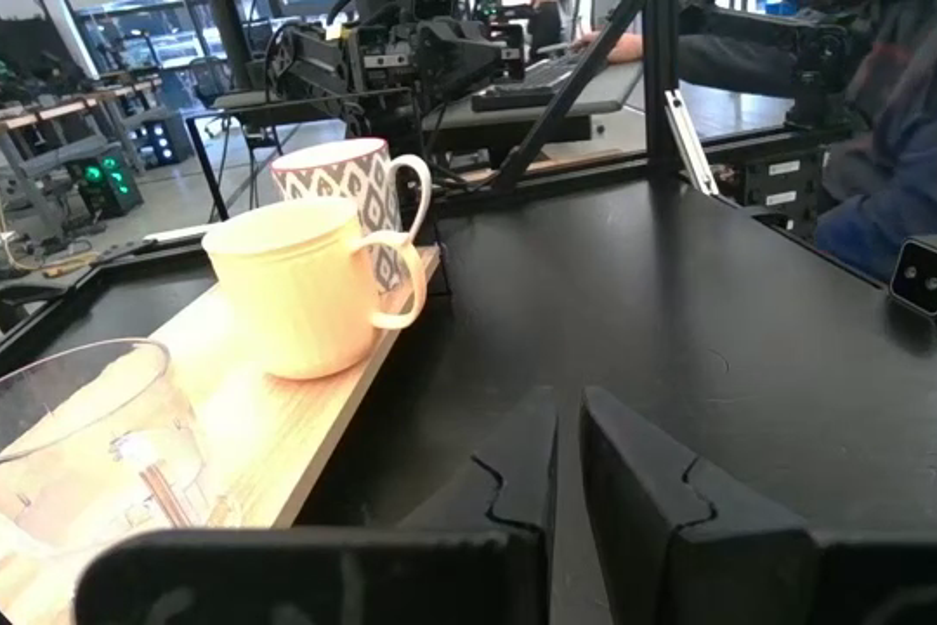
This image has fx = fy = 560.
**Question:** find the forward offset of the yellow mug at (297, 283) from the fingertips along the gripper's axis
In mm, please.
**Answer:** Looks like 187 mm.

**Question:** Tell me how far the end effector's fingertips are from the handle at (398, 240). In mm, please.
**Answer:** That's about 221 mm.

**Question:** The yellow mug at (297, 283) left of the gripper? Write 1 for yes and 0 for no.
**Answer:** 1

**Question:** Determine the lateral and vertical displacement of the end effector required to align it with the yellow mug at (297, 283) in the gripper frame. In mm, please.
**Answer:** Move the gripper 126 mm left and 28 mm down.

